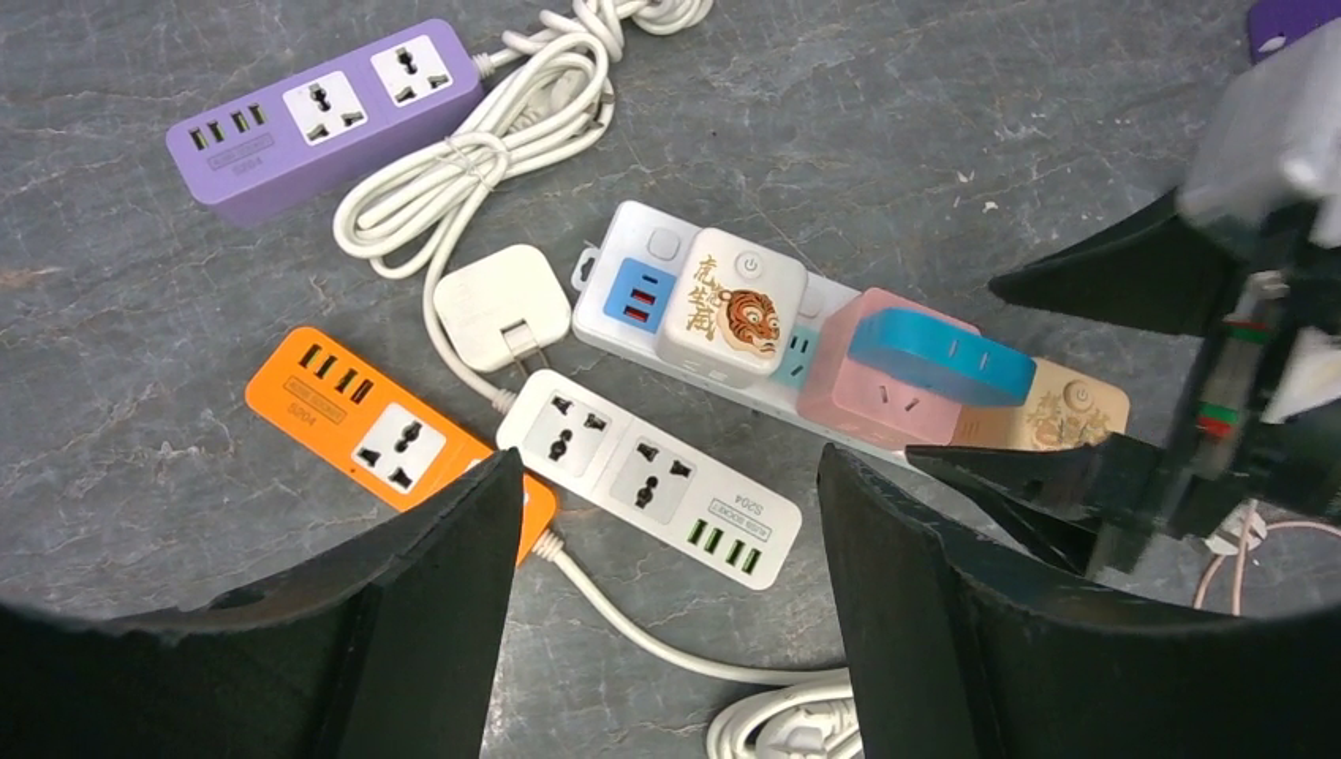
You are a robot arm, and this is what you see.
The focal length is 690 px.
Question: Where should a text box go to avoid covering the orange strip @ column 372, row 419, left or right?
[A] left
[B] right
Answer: B

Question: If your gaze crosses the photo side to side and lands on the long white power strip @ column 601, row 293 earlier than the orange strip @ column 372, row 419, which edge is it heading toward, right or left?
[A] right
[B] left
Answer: B

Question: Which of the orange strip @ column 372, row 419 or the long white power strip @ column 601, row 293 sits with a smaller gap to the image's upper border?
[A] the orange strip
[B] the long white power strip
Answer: B

